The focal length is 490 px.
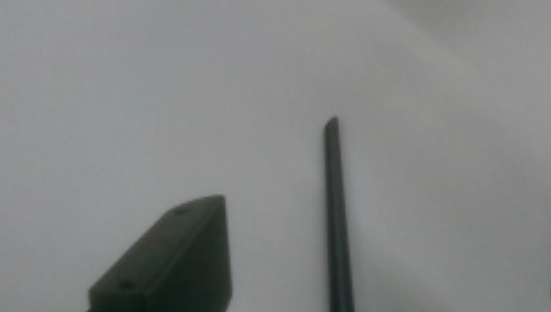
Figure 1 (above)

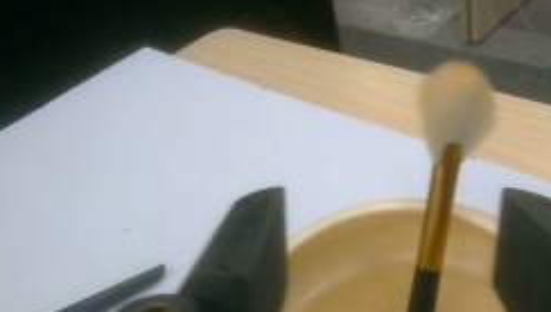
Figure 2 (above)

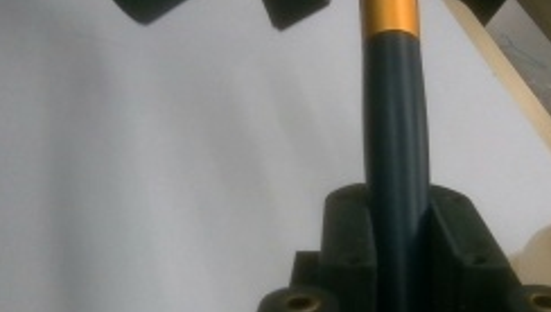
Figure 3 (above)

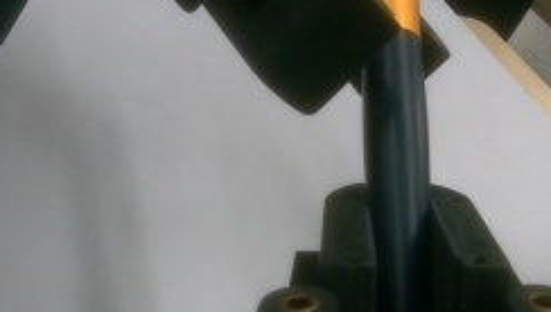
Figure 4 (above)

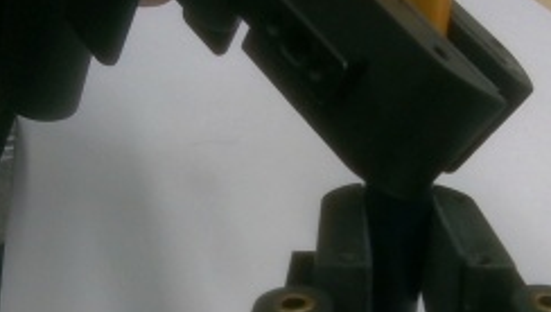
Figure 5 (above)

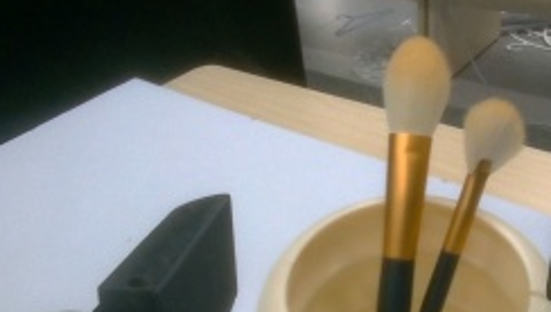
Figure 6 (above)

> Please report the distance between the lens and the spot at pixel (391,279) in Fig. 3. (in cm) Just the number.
8.3
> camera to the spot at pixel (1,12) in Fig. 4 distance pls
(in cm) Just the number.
18.0
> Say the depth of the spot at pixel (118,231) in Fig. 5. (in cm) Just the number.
25.9
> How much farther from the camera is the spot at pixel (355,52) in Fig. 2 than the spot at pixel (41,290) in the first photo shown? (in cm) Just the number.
163.3
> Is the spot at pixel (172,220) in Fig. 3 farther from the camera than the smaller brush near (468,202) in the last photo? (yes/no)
yes
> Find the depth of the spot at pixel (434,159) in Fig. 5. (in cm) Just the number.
6.6
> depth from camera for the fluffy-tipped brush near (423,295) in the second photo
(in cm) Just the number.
13.1
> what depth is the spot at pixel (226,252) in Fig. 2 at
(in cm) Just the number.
7.8
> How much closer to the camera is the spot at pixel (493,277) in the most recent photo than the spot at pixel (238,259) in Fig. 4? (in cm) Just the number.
7.2
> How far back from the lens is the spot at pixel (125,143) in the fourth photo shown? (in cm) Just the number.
28.9
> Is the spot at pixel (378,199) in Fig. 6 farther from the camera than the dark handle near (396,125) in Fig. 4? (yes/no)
yes
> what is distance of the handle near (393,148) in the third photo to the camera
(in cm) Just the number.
8.5
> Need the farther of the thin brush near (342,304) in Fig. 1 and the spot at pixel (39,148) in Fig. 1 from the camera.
spot at pixel (39,148) in Fig. 1
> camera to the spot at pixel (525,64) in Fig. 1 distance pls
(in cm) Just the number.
18.6
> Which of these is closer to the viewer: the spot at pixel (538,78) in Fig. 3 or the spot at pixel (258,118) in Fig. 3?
spot at pixel (258,118) in Fig. 3
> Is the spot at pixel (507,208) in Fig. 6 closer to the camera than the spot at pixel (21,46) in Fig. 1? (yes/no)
no
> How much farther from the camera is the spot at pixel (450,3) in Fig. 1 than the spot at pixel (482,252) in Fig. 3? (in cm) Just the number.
13.4
